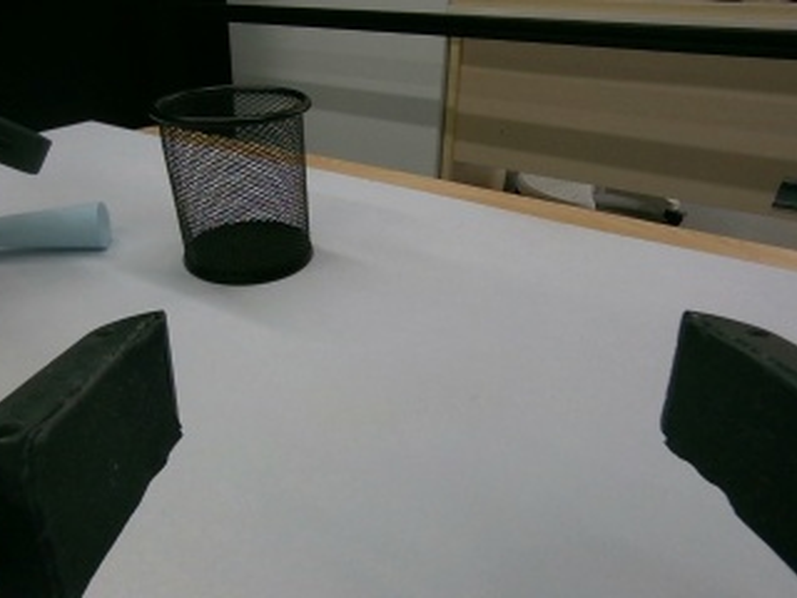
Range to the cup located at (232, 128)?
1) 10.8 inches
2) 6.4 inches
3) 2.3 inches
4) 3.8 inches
1)

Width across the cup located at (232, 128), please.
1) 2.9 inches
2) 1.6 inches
1)

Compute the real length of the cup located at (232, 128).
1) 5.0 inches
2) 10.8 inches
1)

